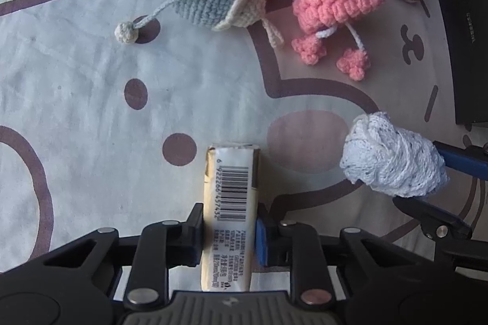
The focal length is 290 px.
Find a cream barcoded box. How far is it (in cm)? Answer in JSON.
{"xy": [231, 174], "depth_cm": 12.7}
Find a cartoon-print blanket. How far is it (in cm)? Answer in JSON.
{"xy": [52, 131], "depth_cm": 17.0}
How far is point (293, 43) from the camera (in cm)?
18.5
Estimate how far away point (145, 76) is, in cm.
17.8
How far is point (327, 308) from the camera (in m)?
0.06
